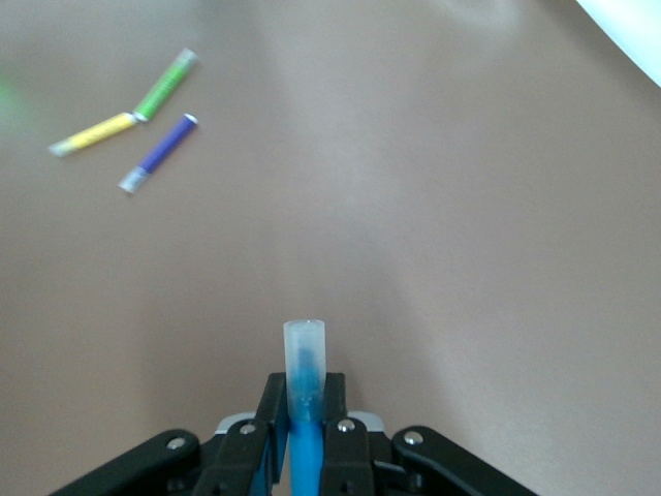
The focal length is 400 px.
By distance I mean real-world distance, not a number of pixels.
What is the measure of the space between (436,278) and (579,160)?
184 millimetres

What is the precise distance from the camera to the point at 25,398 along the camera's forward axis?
429 millimetres

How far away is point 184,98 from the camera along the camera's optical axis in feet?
1.88

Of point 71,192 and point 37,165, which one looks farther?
point 37,165

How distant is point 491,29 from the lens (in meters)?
0.48

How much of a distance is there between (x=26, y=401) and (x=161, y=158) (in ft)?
1.04

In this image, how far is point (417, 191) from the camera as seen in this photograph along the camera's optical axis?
0.42 m

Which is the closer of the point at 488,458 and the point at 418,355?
the point at 488,458

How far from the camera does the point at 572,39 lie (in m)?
0.45

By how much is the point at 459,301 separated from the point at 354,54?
356 millimetres

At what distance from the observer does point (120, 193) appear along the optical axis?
523mm

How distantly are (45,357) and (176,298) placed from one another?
0.545 ft

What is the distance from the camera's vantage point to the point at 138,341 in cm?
42.4

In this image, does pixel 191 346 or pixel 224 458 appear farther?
pixel 191 346

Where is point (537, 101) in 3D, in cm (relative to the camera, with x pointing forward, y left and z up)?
(42.7, -22.0, 15.9)

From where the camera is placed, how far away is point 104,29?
0.70 meters

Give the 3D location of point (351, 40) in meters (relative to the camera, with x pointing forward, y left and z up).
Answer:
(0.537, -0.025, 0.282)
